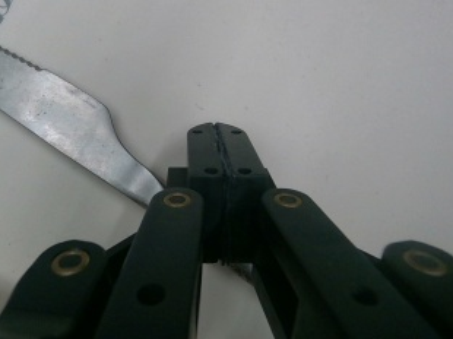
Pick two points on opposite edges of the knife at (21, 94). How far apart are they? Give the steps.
True span ≈ 2.0 cm
Edge pixels: (8, 114), (40, 68)
Apparent span = √((40 − 8)² + (114 − 68)²) = 56 px
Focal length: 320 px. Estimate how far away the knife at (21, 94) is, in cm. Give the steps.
Depth = focal length × true span ÷ apparent span = 320 × 2.0 ÷ 56 = 11.4 cm
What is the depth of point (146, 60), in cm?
11.7
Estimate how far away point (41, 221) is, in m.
0.107
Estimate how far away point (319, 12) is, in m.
0.124
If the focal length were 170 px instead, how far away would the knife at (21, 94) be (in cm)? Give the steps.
Depth = focal length × true span ÷ apparent span = 170 × 2.0 ÷ 56 = 6.1 cm
